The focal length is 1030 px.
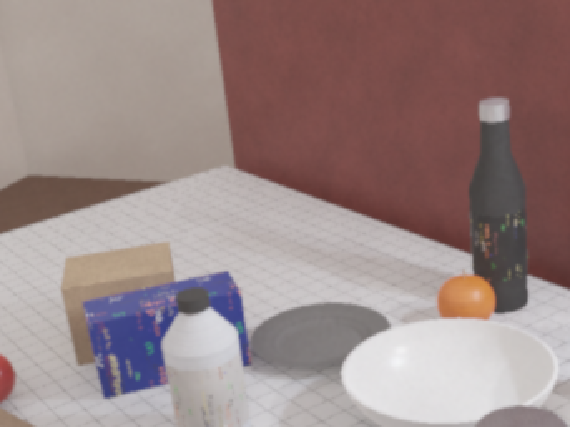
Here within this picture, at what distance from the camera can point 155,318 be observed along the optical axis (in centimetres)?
104.0

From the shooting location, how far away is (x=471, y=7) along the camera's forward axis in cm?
121.5

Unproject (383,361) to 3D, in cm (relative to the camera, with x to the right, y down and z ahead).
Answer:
(9.6, 14.5, 100.2)

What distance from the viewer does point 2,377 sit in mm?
1045

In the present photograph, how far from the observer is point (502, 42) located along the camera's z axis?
1.188m

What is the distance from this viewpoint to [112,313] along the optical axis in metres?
1.041

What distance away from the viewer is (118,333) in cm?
103.4

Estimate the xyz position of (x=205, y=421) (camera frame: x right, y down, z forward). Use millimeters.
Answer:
(-73, 189, 924)

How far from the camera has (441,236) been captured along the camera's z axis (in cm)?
138.0

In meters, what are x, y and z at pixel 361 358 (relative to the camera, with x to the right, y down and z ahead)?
(0.074, 0.140, 0.986)

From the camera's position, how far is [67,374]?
111.5 cm

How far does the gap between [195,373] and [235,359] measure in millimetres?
40

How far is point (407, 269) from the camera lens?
1276 millimetres
